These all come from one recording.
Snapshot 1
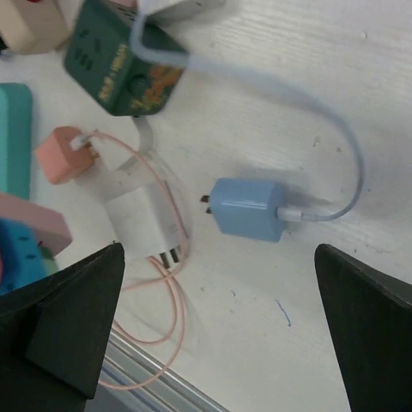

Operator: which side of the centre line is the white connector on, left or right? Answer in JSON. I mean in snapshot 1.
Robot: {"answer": "left"}
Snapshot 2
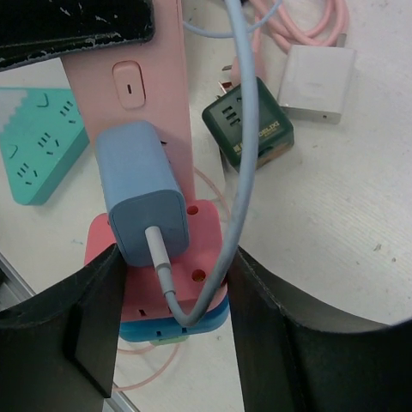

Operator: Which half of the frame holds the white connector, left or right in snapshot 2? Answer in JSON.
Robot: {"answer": "right"}
